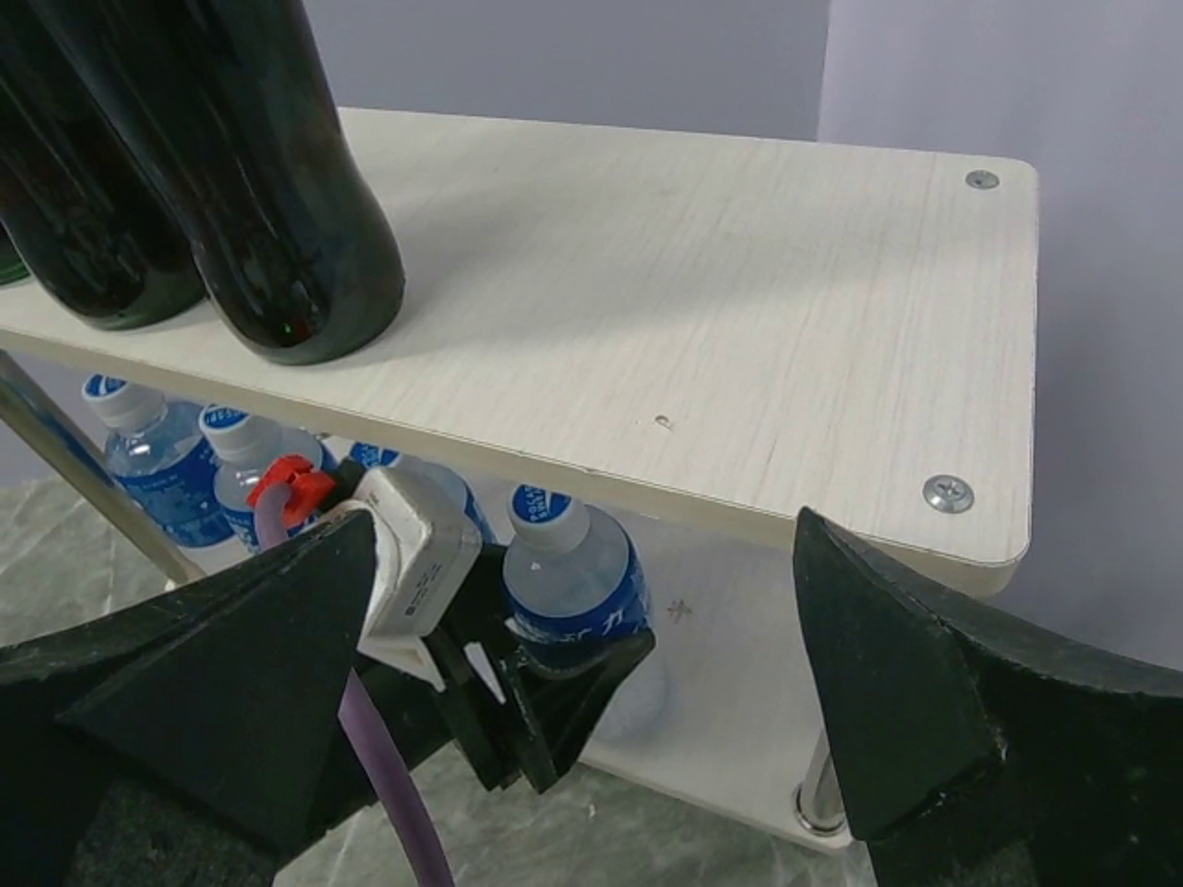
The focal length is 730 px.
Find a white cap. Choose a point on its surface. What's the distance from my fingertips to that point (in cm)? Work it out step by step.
Where the fingertips would meet: at (579, 530), depth ~ 14.9 cm
White cap: at (551, 522), depth ~ 29.0 cm
Ahead = object depth - fingertip depth = 29.0 - 14.9 = 14.1 cm
Right of the fingertips ~ -1.6 cm
Down from the fingertips ~ 1.4 cm
Distance = sqrt(ahead**2 + right**2 + down**2) = sqrt(14.1**2 + (-1.6)**2 + 1.4**2) = 14.3 cm
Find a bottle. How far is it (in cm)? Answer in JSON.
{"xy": [211, 87], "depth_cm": 18.6}
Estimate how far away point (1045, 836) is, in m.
0.06
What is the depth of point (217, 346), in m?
0.26
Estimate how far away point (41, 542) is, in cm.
66.8
